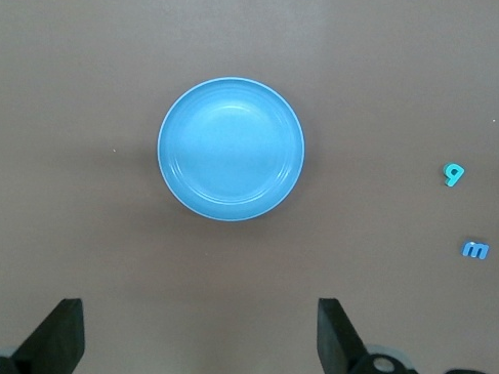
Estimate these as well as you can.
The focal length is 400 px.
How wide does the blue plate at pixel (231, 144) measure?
about 197 mm

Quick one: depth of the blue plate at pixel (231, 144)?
about 553 mm

